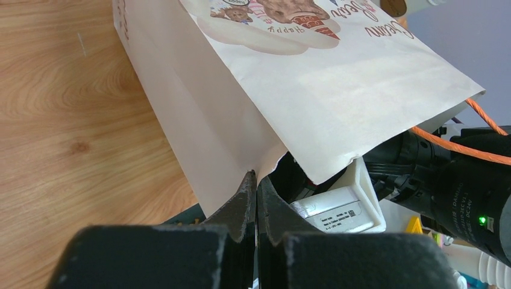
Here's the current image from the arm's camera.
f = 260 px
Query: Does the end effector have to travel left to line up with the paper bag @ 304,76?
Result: nope
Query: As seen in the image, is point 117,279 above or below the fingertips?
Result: below
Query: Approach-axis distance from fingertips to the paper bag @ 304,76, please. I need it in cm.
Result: 3.0
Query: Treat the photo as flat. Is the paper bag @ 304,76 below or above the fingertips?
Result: above
